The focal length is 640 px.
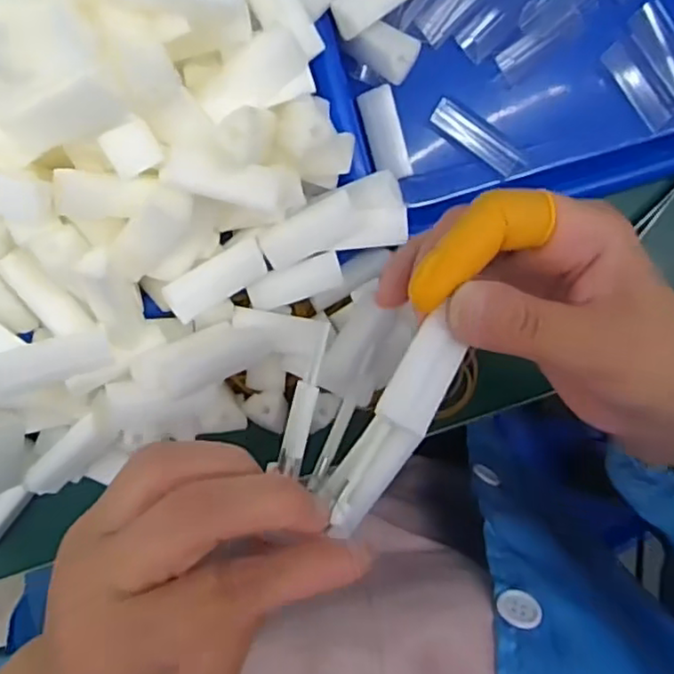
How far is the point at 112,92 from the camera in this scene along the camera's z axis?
21.2 cm

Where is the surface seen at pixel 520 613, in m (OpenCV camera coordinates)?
(0.084, 0.127, 0.294)

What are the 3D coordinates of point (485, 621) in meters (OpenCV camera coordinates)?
(0.067, 0.129, 0.291)

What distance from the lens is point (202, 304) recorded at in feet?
0.924

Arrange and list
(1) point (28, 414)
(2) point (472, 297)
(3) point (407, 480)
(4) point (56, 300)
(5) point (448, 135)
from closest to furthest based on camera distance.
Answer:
(2) point (472, 297), (4) point (56, 300), (1) point (28, 414), (5) point (448, 135), (3) point (407, 480)

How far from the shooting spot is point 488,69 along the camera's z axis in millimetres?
343

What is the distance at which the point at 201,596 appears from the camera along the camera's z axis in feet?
0.586

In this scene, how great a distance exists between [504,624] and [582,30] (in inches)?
12.10

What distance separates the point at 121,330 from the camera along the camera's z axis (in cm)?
27.2

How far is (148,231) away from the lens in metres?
0.251

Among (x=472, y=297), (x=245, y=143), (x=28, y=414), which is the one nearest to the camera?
(x=472, y=297)

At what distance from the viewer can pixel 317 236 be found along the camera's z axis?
0.971ft

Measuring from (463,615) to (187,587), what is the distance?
6.49 inches

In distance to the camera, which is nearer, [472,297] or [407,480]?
[472,297]

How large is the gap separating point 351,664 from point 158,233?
201mm

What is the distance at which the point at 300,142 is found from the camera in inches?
10.00

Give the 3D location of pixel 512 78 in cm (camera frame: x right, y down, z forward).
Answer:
(9.5, -14.0, 34.5)

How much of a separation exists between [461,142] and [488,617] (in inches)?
9.38

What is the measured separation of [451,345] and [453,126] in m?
0.178

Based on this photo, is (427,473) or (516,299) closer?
(516,299)

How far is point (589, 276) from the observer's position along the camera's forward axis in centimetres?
22.3

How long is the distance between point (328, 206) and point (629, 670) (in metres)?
0.249

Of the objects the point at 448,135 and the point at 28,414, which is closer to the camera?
the point at 28,414
